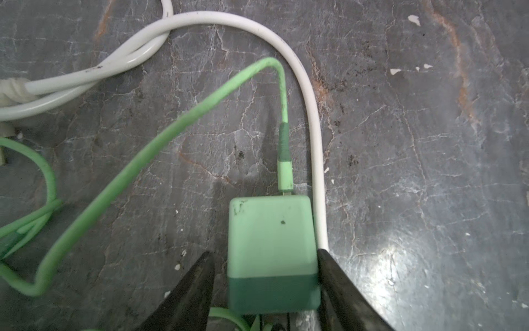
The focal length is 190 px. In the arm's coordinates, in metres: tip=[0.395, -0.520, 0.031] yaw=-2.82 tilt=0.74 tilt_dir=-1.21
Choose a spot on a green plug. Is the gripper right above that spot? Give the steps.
Green plug: pixel (272, 229)
Where the gripper would land: (262, 263)
Error right in the picture ≈ 0.005 m
Error up in the picture ≈ 0.017 m
Picture right, in the arm's axes = (cos(yaw), sin(yaw)) = (cos(-2.82), sin(-2.82)) = (-0.949, -0.316)
Picture up, in the arm's axes = (-sin(yaw), cos(yaw)) = (0.316, -0.949)
Move = error right × picture right + error up × picture up = 0.005 × (-0.949, -0.316) + 0.017 × (0.316, -0.949) = (0.001, -0.018) m
Target = tip + move = (0.395, -0.520) + (0.001, -0.018) = (0.396, -0.538) m
Length of the move = √(0.001² + (-0.018)²) = 0.018 m
Lined up (within 0.02 m)? 0.018 < 0.02, so yes
